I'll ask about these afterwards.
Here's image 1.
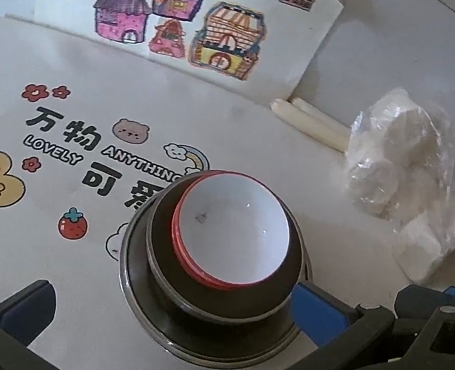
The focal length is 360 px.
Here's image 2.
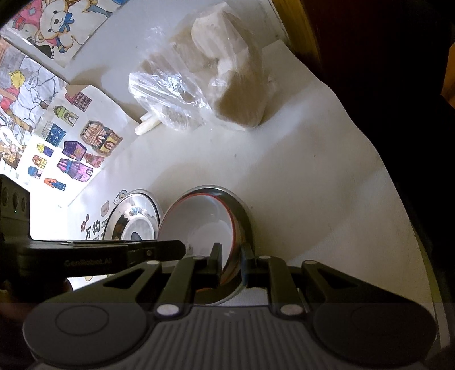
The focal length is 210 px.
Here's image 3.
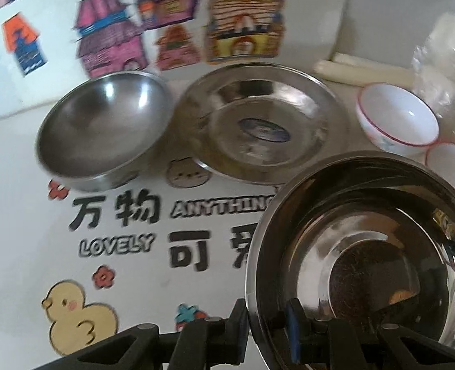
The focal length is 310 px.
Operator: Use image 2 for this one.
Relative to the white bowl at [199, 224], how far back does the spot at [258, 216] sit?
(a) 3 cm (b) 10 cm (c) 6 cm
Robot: (c)
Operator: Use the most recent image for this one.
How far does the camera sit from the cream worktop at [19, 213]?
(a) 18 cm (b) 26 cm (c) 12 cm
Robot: (b)
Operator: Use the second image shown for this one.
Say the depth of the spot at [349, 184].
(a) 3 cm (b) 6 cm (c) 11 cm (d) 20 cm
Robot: (d)
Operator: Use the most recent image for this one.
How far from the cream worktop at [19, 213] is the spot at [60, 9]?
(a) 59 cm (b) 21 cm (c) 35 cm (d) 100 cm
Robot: (b)
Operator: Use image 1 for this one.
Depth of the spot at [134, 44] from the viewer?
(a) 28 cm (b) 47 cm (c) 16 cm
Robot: (b)
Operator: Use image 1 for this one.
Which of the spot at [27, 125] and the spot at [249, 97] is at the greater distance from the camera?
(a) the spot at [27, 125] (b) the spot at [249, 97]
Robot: (b)
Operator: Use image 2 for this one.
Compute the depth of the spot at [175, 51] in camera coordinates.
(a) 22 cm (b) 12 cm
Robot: (a)
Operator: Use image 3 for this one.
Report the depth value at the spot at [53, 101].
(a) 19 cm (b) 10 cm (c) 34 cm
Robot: (c)
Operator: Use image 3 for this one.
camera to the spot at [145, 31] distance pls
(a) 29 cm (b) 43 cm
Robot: (a)
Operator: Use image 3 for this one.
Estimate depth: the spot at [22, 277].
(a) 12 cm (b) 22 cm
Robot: (b)
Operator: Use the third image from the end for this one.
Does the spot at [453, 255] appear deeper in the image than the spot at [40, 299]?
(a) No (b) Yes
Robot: (b)
